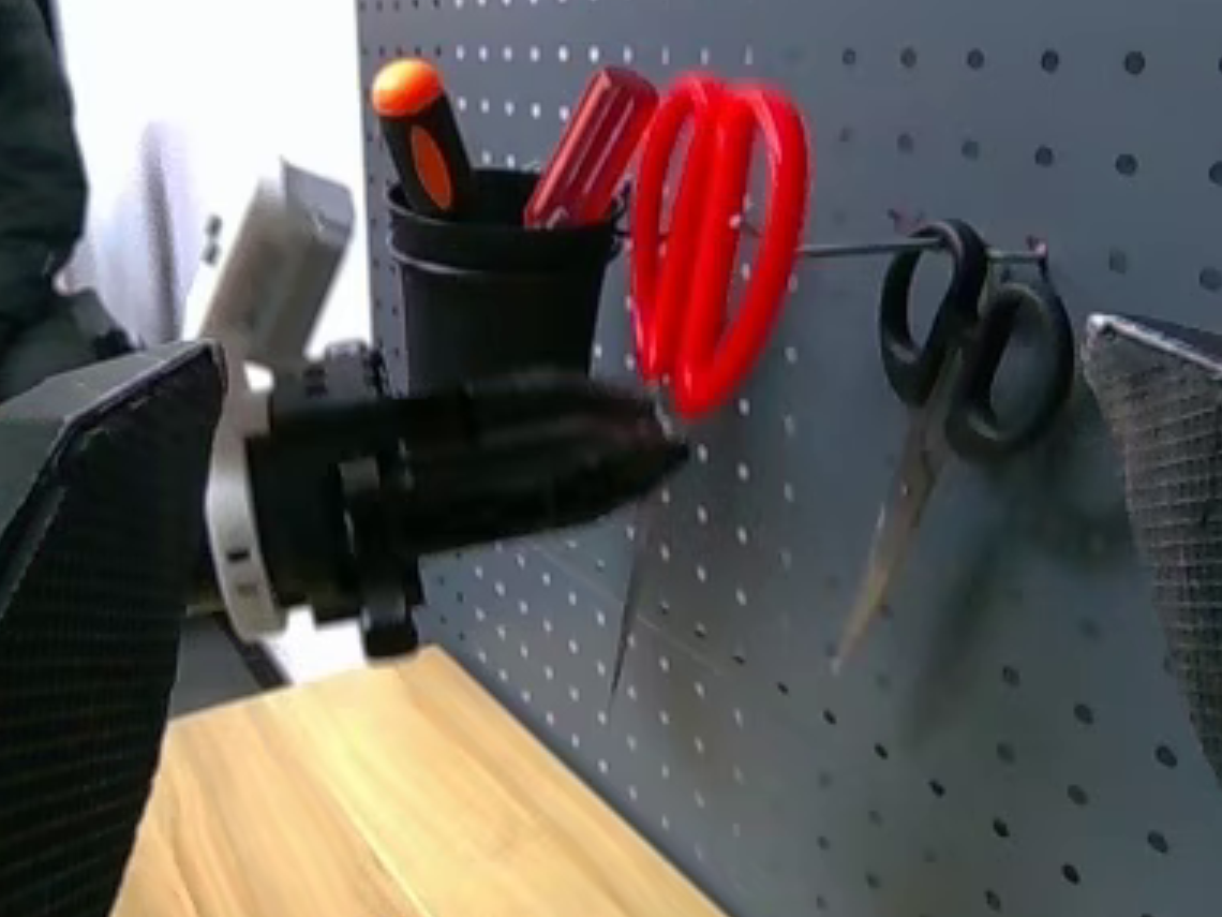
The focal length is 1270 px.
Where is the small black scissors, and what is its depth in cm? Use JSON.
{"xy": [940, 374], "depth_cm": 32.8}
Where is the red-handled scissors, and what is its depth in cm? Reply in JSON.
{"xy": [693, 352], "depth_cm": 29.0}
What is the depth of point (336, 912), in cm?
50.7
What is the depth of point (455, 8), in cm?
61.1
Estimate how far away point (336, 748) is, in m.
0.63
